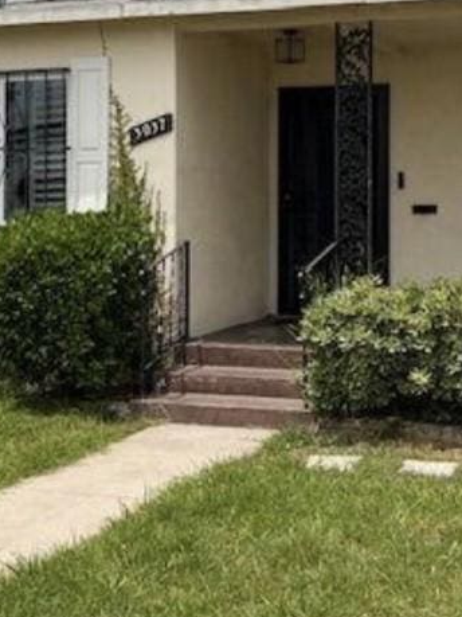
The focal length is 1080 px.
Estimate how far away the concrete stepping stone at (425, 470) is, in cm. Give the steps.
Endpoints: (400, 467), (456, 470)
True size ≈ 30.7 cm
Size in pixels = √((456 - 400)² + (470 - 467)²) = 56 px
Depth = focal length × true size / size in pixels = 1080 × 30.7 / 56 = 592.1 cm
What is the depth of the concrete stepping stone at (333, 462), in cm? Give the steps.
Endpoints: (305, 462), (358, 463)
True size ≈ 29.8 cm
Size in pixels = √((358 - 305)² + (463 - 462)²) = 53 px
Depth = focal length × true size / size in pixels = 1080 × 29.8 / 53 = 607.2 cm
